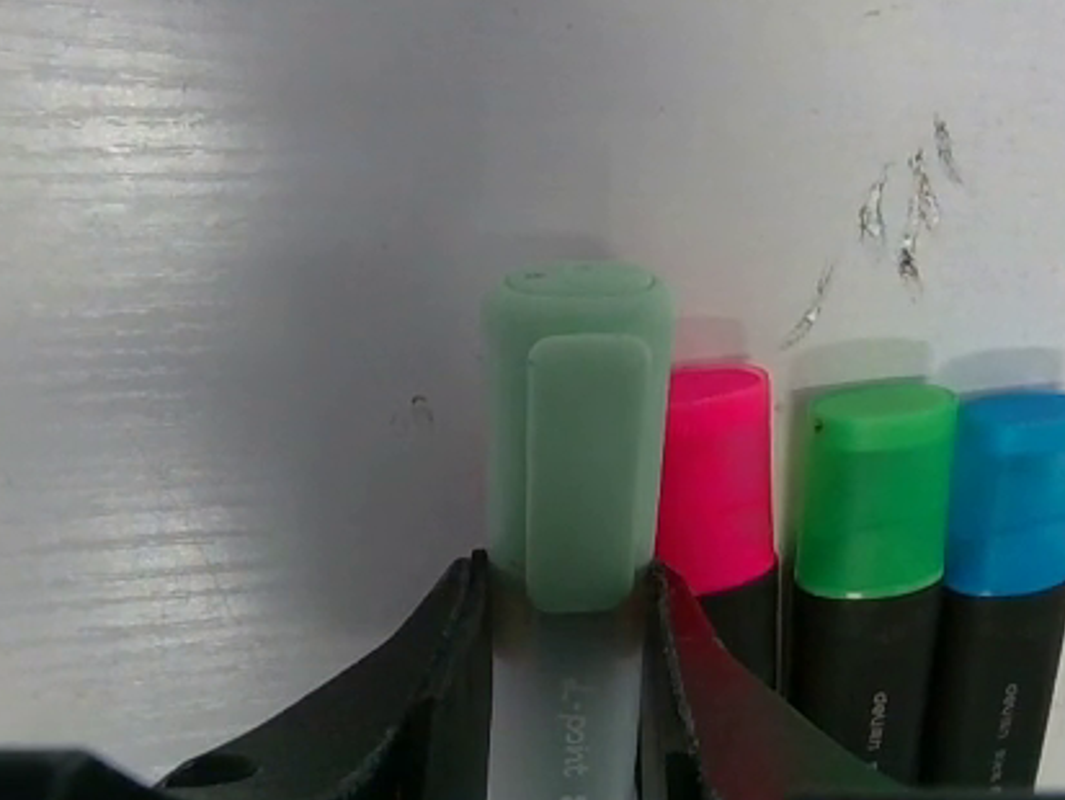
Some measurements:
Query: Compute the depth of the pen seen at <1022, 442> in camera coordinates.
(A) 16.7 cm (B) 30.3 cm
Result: A
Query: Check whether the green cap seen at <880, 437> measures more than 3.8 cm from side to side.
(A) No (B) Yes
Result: A
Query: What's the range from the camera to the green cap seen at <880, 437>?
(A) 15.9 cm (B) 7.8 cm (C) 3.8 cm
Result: A
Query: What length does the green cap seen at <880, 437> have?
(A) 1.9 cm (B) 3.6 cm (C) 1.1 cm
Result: B
